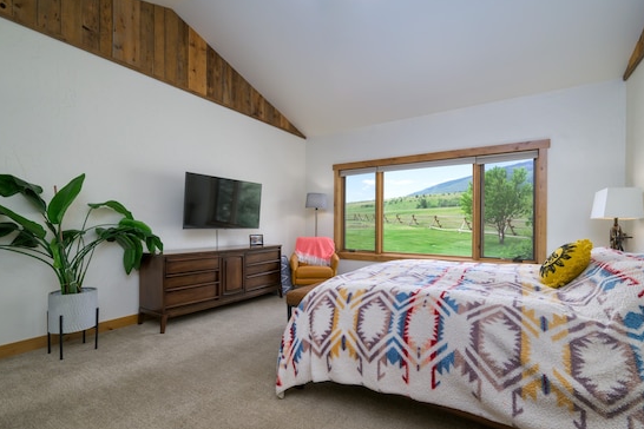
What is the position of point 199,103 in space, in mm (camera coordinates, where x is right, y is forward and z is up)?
(-1494, 4002, 1366)

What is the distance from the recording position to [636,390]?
1.06m

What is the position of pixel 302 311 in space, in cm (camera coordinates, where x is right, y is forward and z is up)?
(-11, 184, -58)

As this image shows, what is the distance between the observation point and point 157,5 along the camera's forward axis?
3.62m

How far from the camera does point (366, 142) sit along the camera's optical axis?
4949 mm

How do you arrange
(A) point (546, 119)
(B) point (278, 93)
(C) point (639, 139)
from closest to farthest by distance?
(C) point (639, 139) < (A) point (546, 119) < (B) point (278, 93)

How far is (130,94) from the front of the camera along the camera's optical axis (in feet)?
11.0

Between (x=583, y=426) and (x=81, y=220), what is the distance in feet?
12.3

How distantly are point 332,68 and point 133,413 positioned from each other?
3.88 m

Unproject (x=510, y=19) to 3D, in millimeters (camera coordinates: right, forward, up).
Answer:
(1764, 2947, 1819)

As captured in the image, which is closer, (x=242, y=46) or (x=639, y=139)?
(x=639, y=139)

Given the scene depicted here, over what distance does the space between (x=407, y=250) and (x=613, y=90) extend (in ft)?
9.65

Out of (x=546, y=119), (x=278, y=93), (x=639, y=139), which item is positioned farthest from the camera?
(x=278, y=93)

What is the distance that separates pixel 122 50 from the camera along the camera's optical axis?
329 centimetres

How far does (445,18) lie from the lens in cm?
308

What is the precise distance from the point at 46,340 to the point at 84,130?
186 centimetres

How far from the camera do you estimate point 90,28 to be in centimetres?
308

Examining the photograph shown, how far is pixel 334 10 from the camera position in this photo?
10.8 ft

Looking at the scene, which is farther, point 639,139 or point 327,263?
point 327,263

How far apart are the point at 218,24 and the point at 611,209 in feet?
14.4

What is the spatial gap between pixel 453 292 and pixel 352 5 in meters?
3.00

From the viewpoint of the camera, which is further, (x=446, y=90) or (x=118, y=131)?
(x=446, y=90)

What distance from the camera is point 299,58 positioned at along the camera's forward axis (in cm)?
398
